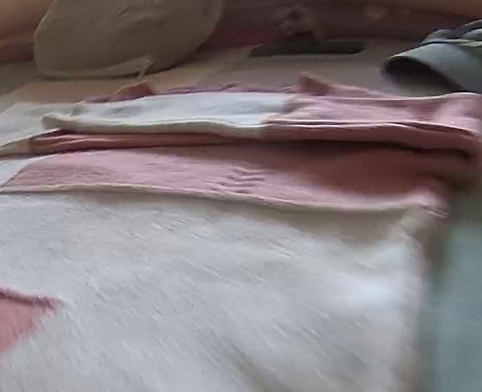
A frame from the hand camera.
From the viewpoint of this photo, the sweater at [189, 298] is 205 mm away.
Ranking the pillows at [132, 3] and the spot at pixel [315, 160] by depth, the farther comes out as the pillows at [132, 3].
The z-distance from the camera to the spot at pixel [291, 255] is 229 mm.
